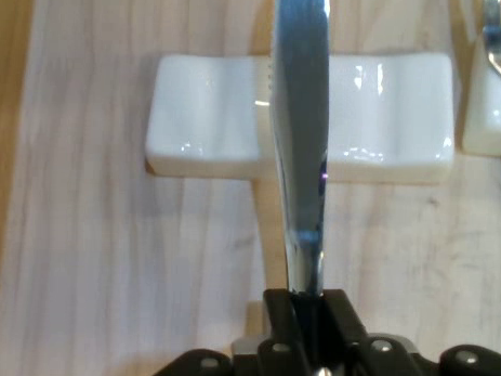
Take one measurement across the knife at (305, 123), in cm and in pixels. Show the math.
Actual span ~ 1.4 cm
Edge pixels: (272, 123), (328, 124)
Span in the image = sqrt((328 - 272)**2 + (124 - 123)**2) = 56 px
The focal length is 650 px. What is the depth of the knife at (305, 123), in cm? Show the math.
Distance from the camera = focal length * actual span / span in the image = 650 * 1.4 / 56 = 16.2 cm
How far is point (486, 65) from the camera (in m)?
0.229
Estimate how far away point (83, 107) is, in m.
0.272
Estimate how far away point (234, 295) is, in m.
0.242
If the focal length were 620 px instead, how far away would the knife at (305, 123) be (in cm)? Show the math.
Distance from the camera = focal length * actual span / span in the image = 620 * 1.4 / 56 = 15.5 cm
